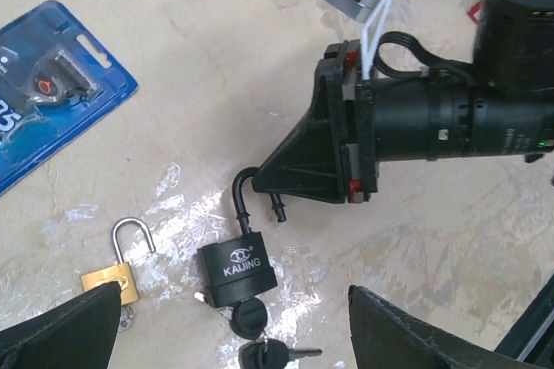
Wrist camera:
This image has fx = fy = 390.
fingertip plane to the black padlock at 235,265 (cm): 10.0
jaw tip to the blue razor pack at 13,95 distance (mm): 246
